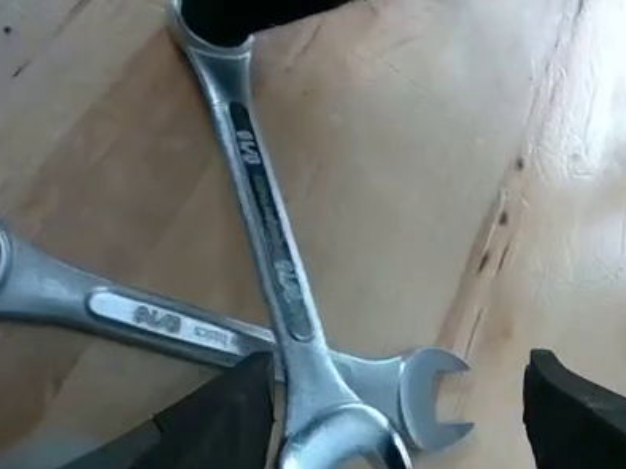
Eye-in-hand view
(1) Current distance from fingertips to the long silver wrench near (339, 430)? Answer in a sentence.
Solution: Distance from the claw tips to the long silver wrench near (339, 430) is estimated at 28 millimetres.
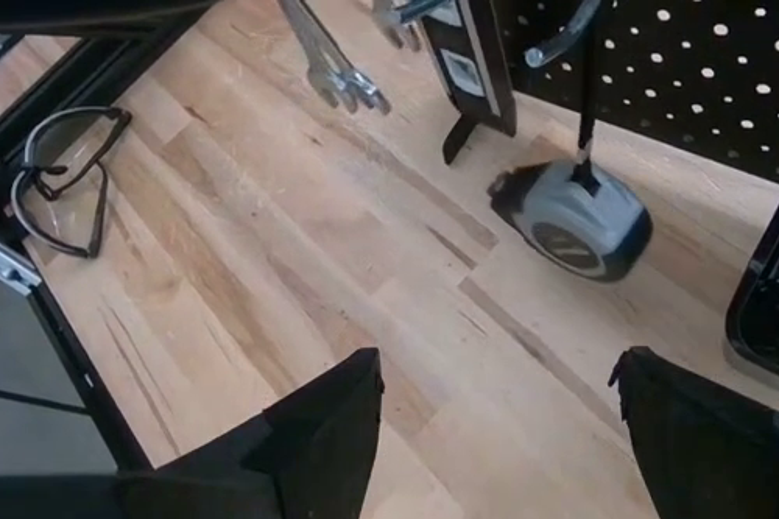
(2) Current distance from fingertips to the peg board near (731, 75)? Answer in a sentence.
Solution: Distance from the claw tips to the peg board is estimated at 214 millimetres.
